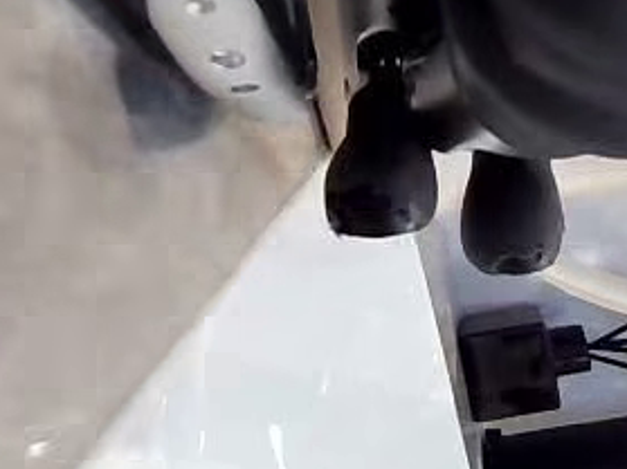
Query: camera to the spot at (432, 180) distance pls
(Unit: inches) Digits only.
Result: 4.3
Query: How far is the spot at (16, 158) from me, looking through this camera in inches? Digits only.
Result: 3.9
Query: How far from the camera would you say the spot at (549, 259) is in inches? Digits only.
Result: 4.4
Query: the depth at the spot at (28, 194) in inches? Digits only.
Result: 4.0
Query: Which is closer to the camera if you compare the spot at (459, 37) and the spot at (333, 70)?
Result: spot at (459, 37)
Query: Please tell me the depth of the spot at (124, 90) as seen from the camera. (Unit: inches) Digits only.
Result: 4.5
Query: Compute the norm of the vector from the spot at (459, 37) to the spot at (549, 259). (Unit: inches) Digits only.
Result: 2.1
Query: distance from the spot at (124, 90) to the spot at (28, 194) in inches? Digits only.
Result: 0.9
